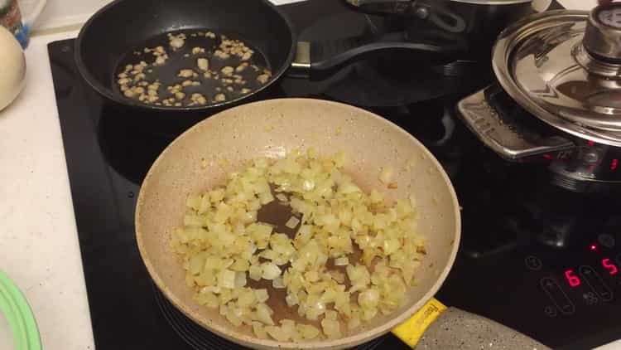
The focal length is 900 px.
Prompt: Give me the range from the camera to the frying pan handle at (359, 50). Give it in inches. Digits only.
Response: 32.4

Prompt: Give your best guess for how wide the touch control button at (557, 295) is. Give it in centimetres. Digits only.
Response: 1.2

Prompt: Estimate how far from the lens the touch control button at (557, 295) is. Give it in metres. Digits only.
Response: 0.708

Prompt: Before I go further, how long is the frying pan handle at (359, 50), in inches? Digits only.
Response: 6.2

